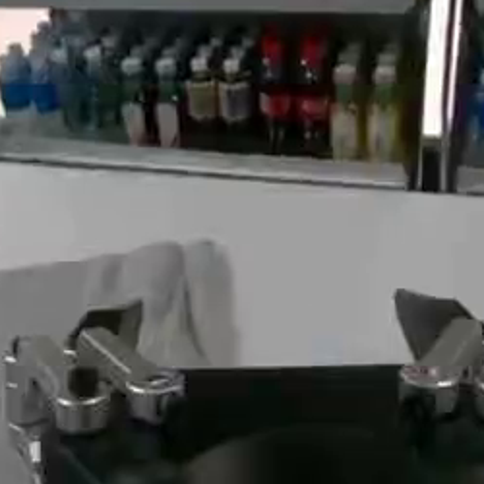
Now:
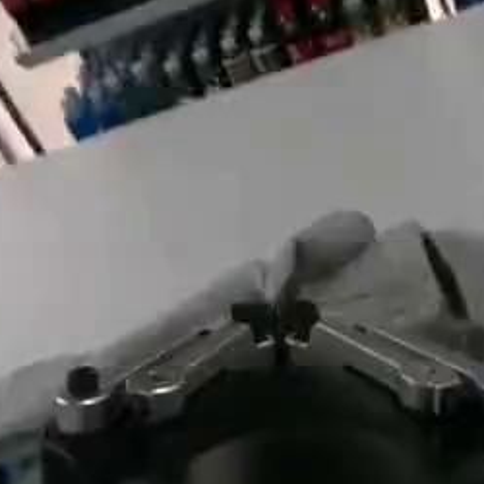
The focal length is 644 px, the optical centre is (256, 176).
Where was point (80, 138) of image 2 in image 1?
[8, 108]
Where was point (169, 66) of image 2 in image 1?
[128, 64]
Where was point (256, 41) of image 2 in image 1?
[230, 75]
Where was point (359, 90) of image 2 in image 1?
[244, 264]
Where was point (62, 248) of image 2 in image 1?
out of view
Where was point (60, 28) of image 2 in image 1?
out of view
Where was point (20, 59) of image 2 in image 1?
out of view
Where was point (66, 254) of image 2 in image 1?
out of view
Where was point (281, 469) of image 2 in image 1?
on the gripper
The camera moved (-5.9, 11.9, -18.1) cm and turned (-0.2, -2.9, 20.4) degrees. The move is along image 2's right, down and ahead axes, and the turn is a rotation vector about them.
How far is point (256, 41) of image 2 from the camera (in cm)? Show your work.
Same point in image 1: (230, 75)
Lens distortion: small
With the camera's turn undone = (230, 75) rotated by (0.2, 2.9, -20.4) degrees = (228, 83)
Disparity in y = 83 - 41 = 42 px
Pixels from centre = 83 - 176 = -93 px
Depth = (focal length * move down - pixels from centre * move ahead) / disparity = (644 * 11.9 - (-93) * (-18.1)) / 42 = (7663.6 - 1683.3) / 42 = 5980.3 / 42 = 142.4 cm
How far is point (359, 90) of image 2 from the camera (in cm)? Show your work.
Same point in image 1: (244, 264)
Lens distortion: small
With the camera's turn undone = (244, 264) rotated by (0.2, 2.9, -20.4) degrees = (307, 255)
Disparity in y = 255 - 90 = 165 px
Pixels from centre = 255 - 176 = 79 px
Depth = (focal length * move down - pixels from centre * move ahead) / disparity = (644 * 11.9 - 79 * (-18.1)) / 165 = (7663.6 - (-1429.9)) / 165 = 9093.5 / 165 = 55.1 cm
